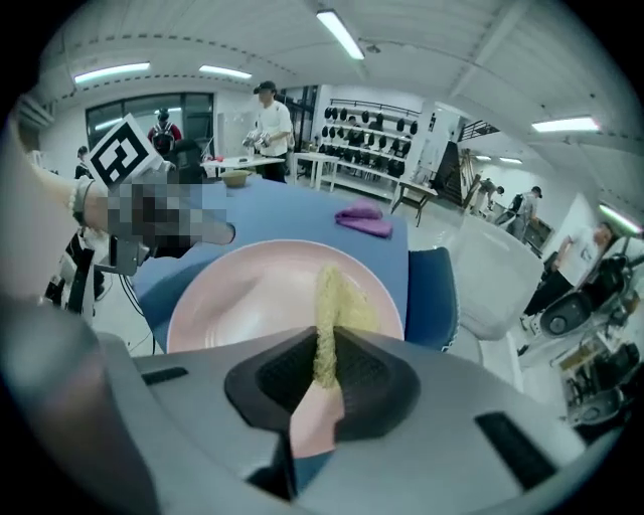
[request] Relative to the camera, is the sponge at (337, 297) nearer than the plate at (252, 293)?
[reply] yes
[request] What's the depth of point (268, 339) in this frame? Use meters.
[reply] Roughly 0.081 meters from the viewpoint.
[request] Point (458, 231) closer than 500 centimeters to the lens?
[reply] yes
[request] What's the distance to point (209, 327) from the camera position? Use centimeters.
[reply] Around 14.0 centimeters.
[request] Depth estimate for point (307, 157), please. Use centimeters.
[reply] Point (307, 157) sits about 220.4 centimeters away.
